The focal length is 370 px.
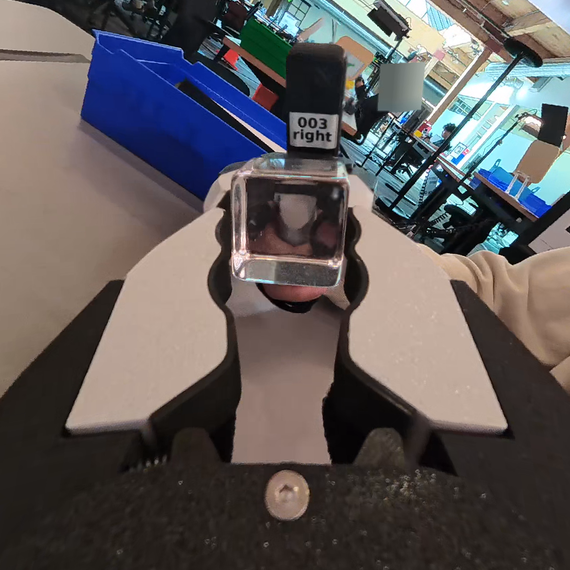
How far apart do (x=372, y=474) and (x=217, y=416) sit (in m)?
0.03

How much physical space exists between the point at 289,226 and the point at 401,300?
0.160 ft

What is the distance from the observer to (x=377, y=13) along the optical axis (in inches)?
89.75

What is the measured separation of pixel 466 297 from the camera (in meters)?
0.09

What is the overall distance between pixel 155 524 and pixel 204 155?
0.42 m

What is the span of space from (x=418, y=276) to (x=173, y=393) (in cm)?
6.3

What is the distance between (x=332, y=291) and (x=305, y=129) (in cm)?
17.7

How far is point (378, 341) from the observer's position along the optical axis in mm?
78

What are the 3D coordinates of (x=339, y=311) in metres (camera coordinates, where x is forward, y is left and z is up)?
(0.453, -0.066, -0.029)

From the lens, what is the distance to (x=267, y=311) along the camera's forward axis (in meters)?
0.37

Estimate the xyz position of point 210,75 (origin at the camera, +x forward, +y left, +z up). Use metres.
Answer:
(0.553, 0.120, 0.337)

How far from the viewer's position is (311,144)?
0.29 metres

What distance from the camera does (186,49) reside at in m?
1.86

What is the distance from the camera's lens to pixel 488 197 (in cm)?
255.4

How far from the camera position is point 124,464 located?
0.06 metres

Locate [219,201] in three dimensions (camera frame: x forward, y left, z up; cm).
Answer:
(19.3, 3.5, 4.6)

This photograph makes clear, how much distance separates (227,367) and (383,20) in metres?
2.96

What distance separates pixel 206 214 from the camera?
11.7cm
